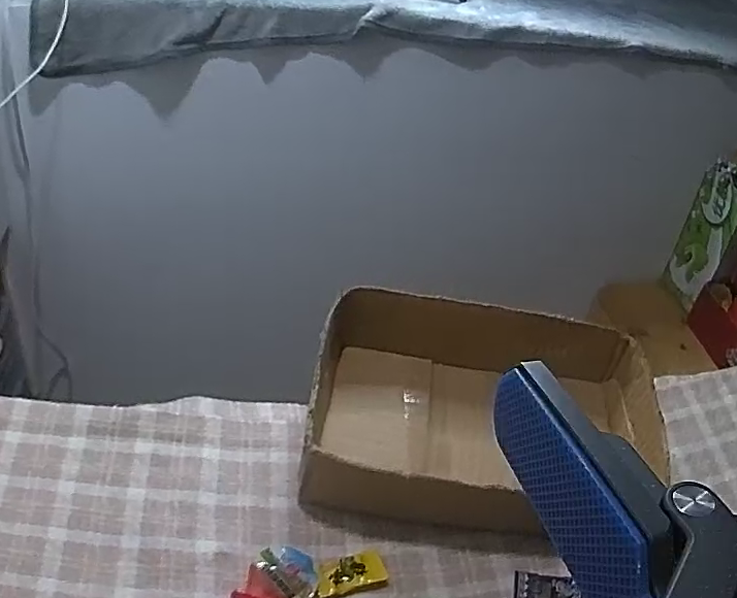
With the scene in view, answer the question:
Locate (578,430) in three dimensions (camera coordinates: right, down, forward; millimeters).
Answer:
(34, 22, 96)

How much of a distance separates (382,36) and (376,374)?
0.426m

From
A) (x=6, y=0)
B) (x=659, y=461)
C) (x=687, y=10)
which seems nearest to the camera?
(x=659, y=461)

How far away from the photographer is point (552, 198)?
36.72 inches

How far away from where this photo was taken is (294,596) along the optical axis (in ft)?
1.167

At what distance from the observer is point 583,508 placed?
0.089m

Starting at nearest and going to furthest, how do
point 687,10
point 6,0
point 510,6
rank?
point 6,0 → point 510,6 → point 687,10

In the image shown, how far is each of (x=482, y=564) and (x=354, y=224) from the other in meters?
0.570

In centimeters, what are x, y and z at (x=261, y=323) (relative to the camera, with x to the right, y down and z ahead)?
(-16.3, 3.8, 97.2)

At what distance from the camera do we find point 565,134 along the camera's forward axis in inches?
34.04

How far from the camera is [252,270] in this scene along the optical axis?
2.965ft

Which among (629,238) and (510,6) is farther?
(629,238)

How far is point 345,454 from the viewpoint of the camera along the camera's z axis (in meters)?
0.451

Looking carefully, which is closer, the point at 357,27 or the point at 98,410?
the point at 98,410

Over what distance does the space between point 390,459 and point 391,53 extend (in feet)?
1.645

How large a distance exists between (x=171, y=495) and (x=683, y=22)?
109.7 centimetres

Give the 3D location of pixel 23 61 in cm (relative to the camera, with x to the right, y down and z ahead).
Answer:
(-40.4, -27.5, 62.9)

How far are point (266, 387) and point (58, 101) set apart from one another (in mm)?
588

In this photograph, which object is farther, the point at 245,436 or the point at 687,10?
the point at 687,10

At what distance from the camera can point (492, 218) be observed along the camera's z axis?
930mm

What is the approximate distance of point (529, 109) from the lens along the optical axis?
0.826m

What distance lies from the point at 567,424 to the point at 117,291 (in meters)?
0.886

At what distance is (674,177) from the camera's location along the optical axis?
3.163 feet
